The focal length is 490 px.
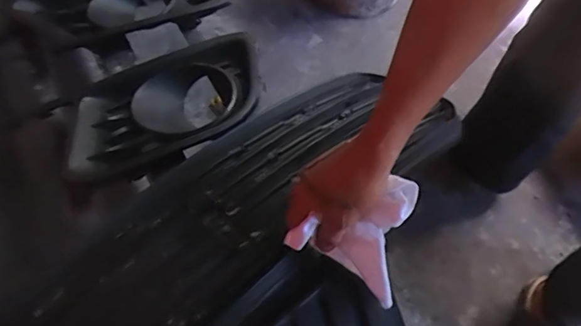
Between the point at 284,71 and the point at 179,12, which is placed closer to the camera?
the point at 179,12

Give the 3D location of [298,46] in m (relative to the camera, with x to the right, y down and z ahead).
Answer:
(0.023, -0.318, 1.330)

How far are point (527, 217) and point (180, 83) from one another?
0.73 meters

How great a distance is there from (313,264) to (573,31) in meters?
0.42

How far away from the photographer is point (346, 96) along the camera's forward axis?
2.341ft

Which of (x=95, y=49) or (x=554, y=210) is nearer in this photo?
(x=95, y=49)

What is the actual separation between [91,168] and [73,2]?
35.4 centimetres

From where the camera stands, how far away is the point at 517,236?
3.161 ft

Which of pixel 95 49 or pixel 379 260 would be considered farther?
pixel 95 49

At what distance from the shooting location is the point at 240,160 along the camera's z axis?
0.62m

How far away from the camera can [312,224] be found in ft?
1.56

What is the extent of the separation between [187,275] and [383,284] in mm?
210

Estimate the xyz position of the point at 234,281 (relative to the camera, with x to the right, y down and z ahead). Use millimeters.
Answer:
(-60, 128, 524)

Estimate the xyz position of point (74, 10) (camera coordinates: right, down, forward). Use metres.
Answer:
(-0.349, -0.246, 0.788)

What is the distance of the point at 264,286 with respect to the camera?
20.55 inches

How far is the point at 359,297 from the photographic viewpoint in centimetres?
53.9

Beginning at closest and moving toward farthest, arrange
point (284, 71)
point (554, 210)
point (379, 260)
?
point (379, 260) < point (554, 210) < point (284, 71)

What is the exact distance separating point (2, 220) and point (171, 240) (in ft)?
2.61

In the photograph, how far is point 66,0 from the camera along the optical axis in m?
0.80

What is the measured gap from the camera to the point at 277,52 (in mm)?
1314

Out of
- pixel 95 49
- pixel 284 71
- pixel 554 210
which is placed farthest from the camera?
pixel 284 71

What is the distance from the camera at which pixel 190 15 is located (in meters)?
0.77

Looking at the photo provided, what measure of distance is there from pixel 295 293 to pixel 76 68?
2.860 ft
